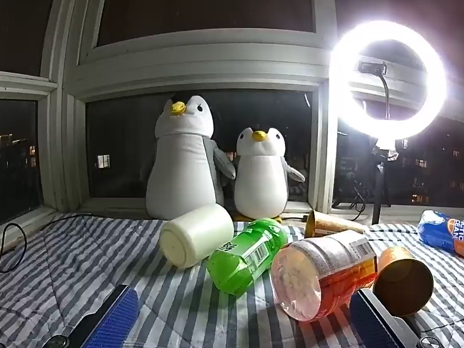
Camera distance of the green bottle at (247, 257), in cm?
Approx. 28.7 cm
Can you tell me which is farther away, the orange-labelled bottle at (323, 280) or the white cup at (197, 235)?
The white cup
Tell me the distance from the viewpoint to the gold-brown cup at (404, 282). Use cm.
Approx. 26.5 cm
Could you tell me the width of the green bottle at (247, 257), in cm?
Approx. 5.7 cm
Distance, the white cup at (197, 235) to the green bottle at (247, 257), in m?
Approx. 0.093 m
